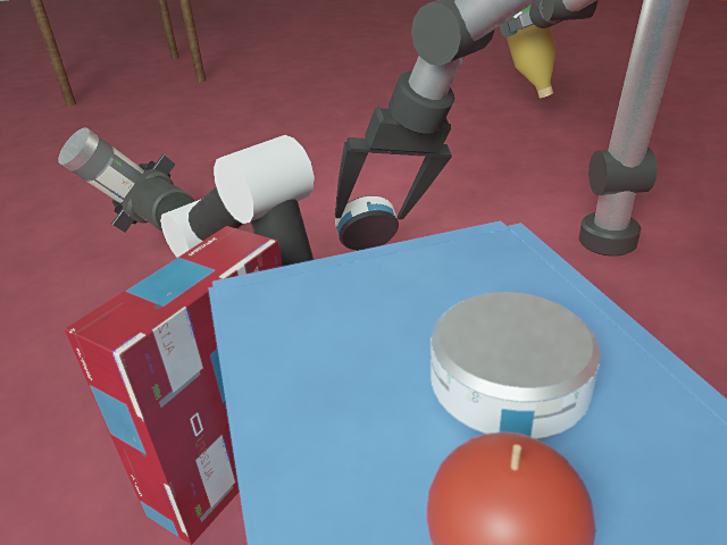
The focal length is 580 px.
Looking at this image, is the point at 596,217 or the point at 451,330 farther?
the point at 596,217

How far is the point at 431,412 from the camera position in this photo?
0.306 metres

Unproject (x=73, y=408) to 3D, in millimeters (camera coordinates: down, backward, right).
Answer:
(152, -652, -326)

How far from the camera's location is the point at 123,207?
31.55 inches

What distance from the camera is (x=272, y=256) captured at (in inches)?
19.61

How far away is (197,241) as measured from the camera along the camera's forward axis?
674 mm

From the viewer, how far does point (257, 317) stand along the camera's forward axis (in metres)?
0.384

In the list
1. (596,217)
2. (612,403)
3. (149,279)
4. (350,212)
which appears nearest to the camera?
(612,403)

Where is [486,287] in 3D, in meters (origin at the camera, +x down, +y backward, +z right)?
(0.010, -0.397, 0.084)

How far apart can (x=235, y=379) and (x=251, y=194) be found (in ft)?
0.733

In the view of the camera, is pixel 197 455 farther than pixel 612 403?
Yes

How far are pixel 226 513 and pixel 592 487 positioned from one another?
37.1 cm

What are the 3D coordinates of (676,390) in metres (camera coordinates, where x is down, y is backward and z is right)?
(0.063, -0.309, 0.167)

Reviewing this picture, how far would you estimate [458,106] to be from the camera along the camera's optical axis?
57.44 inches

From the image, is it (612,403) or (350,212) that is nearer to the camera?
(612,403)

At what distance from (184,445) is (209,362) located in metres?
0.069

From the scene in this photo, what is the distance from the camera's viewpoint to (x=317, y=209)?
3.368 ft

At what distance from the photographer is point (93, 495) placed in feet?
1.815

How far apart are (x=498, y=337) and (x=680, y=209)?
80.5cm

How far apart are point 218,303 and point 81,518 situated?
0.292 metres

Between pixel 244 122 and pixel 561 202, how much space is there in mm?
824

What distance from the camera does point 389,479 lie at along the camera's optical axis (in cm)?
27.3

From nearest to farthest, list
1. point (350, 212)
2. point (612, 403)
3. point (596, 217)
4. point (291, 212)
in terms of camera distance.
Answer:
point (612, 403)
point (291, 212)
point (350, 212)
point (596, 217)
